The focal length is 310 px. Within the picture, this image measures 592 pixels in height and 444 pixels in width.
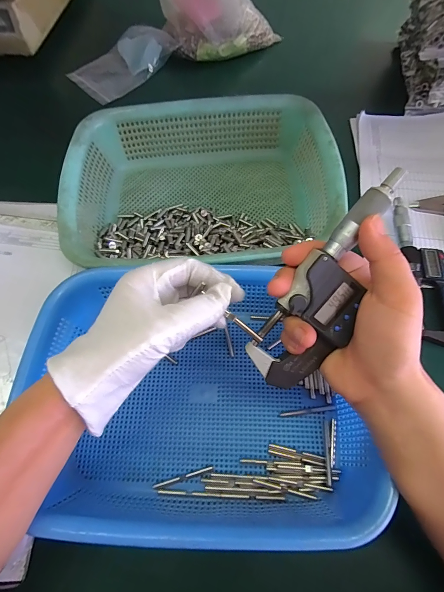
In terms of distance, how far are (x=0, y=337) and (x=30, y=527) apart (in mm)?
171

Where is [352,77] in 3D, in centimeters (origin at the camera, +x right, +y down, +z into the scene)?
(25.2, -42.3, 60.1)

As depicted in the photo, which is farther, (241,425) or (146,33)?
(146,33)

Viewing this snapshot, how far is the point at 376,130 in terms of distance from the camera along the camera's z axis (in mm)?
463

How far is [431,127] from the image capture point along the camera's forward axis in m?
0.456

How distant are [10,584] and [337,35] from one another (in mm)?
910

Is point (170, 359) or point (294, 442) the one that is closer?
point (294, 442)

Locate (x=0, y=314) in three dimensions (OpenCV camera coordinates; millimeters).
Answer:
(-221, 18, 309)

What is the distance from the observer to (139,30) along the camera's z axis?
0.564 m

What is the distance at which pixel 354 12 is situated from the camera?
0.616 metres

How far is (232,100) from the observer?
0.381m

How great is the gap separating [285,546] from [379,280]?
0.582ft

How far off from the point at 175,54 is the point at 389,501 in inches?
27.05

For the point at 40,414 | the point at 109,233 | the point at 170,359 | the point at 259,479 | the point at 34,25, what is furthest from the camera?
the point at 34,25

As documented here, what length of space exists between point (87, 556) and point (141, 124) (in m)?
0.459

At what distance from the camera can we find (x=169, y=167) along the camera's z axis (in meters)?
0.439

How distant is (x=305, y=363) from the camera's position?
22.2 centimetres

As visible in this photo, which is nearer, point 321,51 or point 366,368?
point 366,368

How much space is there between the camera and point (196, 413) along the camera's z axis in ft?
0.978

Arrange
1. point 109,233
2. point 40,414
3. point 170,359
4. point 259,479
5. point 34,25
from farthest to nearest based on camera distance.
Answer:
point 34,25, point 109,233, point 170,359, point 259,479, point 40,414

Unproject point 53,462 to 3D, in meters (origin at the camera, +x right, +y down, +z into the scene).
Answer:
(-0.105, 0.103, 0.193)

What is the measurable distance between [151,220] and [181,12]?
404mm

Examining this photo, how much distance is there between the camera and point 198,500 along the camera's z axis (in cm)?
26.3
